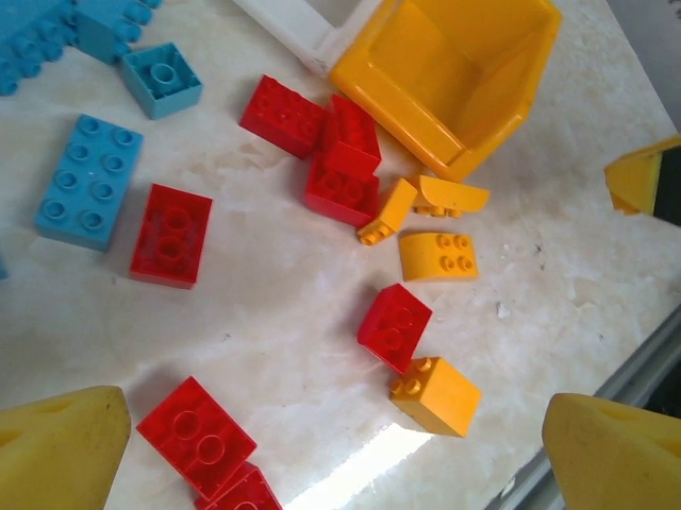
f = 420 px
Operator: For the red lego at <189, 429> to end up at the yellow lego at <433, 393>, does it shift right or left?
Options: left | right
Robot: right
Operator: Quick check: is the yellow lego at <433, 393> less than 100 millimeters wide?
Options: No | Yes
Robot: Yes
